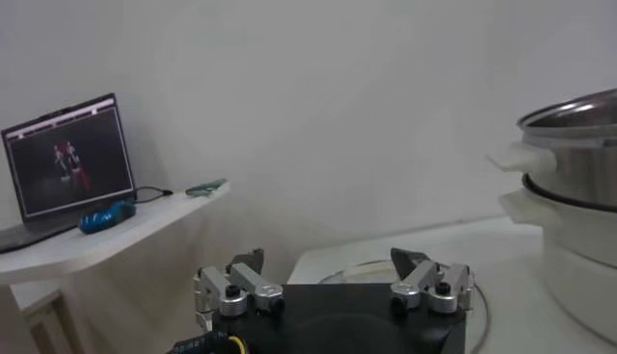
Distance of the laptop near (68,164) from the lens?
~0.750 m

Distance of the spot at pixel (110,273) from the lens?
~0.926 m

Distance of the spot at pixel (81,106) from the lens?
~0.723 m

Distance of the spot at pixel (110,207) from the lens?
~0.483 m

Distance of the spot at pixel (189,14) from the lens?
~0.702 m

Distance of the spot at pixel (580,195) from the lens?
~0.285 m

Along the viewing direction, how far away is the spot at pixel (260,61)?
~0.688 m

